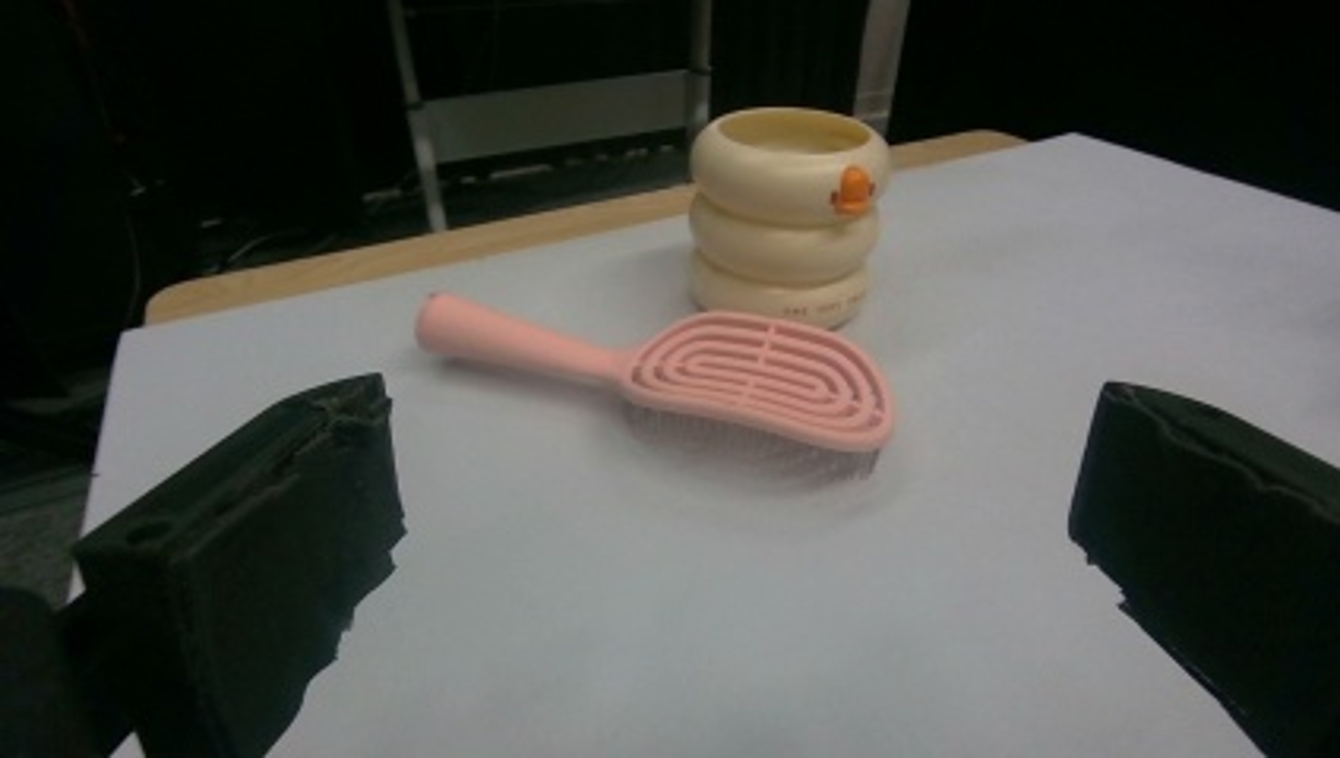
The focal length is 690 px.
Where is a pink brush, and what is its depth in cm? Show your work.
Pixel: (756, 371)
Opposite edges: (430, 298), (891, 419)
Size in pixels = sqrt((891 - 430)^2 + (419 - 298)^2) = 477 px
Physical size ≈ 21.9 cm
Depth = focal length * physical size / size in pixels = 690 * 21.9 / 477 = 31.7 cm
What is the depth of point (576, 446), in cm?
30.2
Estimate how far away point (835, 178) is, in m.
0.318
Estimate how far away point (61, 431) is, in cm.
112.2
